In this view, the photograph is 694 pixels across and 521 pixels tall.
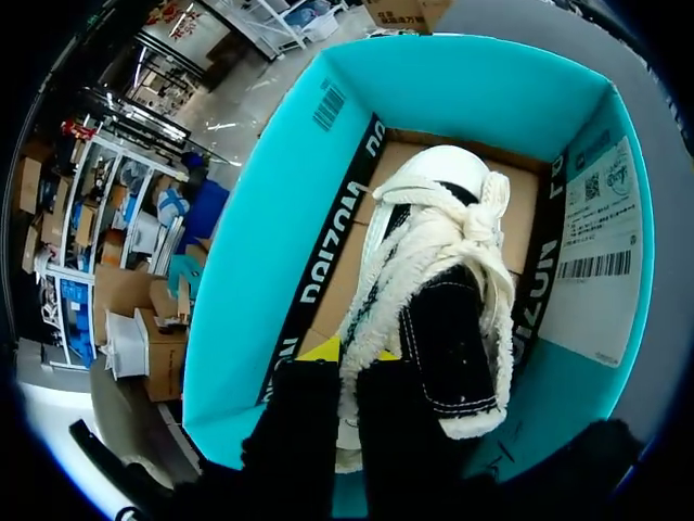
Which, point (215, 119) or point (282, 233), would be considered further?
point (215, 119)

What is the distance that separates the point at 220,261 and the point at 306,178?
0.083 meters

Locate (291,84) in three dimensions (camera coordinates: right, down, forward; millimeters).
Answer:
(-574, -1684, 1757)

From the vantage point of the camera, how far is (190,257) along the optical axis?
1175 mm

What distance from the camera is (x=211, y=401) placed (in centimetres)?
14.0

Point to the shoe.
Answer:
(445, 271)

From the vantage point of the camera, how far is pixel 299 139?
0.469 ft

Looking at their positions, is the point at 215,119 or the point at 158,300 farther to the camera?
the point at 215,119

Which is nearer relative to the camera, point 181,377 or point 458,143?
point 458,143

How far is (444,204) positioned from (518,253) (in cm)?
12.7

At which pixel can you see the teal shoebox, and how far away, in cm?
(271, 217), 14.7 cm

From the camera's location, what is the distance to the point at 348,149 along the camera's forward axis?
0.183 metres

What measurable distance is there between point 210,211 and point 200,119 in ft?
7.925

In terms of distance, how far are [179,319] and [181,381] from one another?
46.0 centimetres

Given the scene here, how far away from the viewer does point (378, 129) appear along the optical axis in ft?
0.679

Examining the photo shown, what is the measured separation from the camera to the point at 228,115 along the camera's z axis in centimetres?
220.6

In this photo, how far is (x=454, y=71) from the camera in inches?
4.31

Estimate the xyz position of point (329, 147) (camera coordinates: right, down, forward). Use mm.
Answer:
(-16, -84, 165)

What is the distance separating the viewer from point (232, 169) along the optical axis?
1781mm
